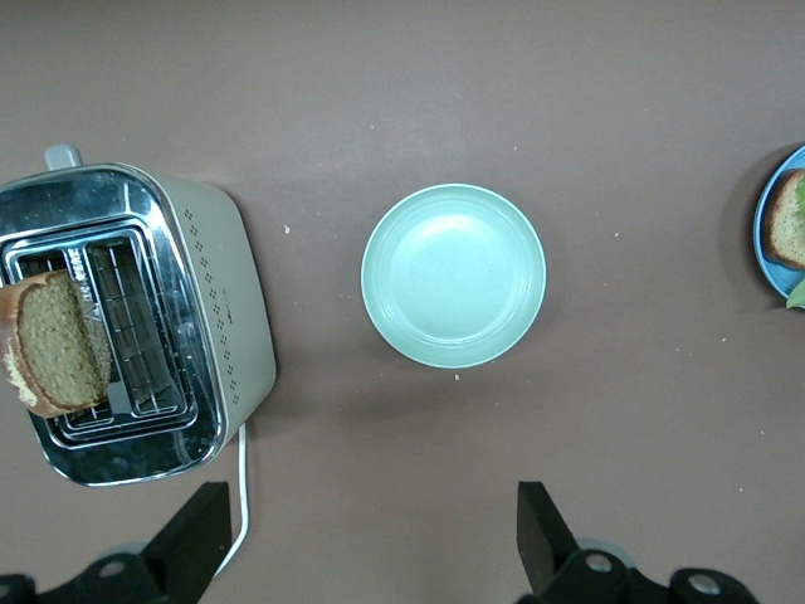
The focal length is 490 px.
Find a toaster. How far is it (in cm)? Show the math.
Pixel: (152, 246)
Opposite edges: (103, 164), (173, 474)
Size in pixels = √((173 − 103)² + (474 − 164)²) = 318 px
Real size ≈ 24.2 cm
Depth = focal length × real size / size in pixels = 490 × 24.2 / 318 = 37.3 cm
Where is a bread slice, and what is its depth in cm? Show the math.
Pixel: (57, 374)
Opposite edges: (29, 277), (73, 411)
Size in pixels = √((73 − 29)² + (411 − 277)²) = 141 px
Real size ≈ 10.2 cm
Depth = focal length × real size / size in pixels = 490 × 10.2 / 141 = 35.4 cm
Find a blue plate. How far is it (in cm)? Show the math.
Pixel: (454, 258)
Opposite edges: (361, 276), (545, 276)
Size in pixels = 545 − 361 = 184 px
Real size ≈ 19.8 cm
Depth = focal length × real size / size in pixels = 490 × 19.8 / 184 = 52.7 cm
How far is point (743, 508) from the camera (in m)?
0.592
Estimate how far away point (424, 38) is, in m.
0.506
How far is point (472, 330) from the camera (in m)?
0.546
